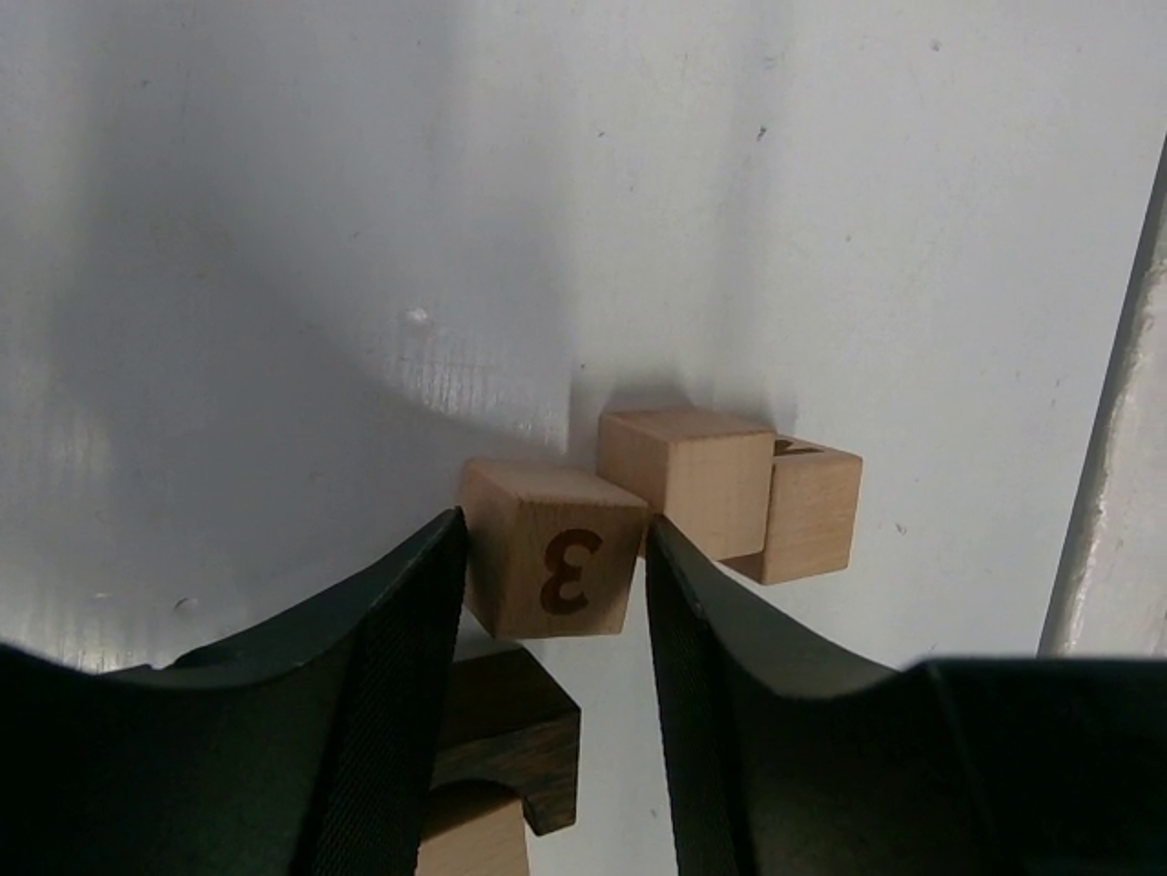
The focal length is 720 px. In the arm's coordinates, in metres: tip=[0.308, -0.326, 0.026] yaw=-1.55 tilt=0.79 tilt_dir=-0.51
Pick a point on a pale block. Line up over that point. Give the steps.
Pale block: at (473, 836)
Spot straight below the gripper: (552, 527)
Error right in the picture ~ -0.022 m
Error up in the picture ~ -0.059 m
Picture right, in the arm's axes = (cos(yaw), sin(yaw)) = (cos(-1.55), sin(-1.55)) = (0.021, -1.000)
Picture up, in the arm's axes = (-sin(yaw), cos(yaw)) = (1.000, 0.021)
Move = error right * picture right + error up * picture up = -0.022 * (0.021, -1.000) + (-0.059) * (1.000, 0.021) = (-0.059, 0.021) m
Target = tip + move = (0.308, -0.326) + (-0.059, 0.021) = (0.249, -0.305) m
Length of the move = sqrt((-0.059)**2 + 0.021**2) = 0.063 m
Lined up already (within 0.02 m)? 0.063 >= 0.02, so no
